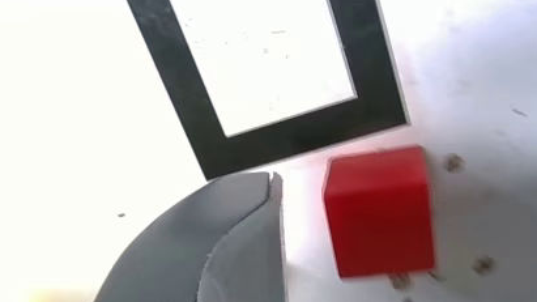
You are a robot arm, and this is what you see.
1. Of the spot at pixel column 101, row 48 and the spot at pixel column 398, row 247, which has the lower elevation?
the spot at pixel column 101, row 48
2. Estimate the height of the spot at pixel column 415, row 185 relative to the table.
4.0 cm
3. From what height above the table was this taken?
21.8 cm
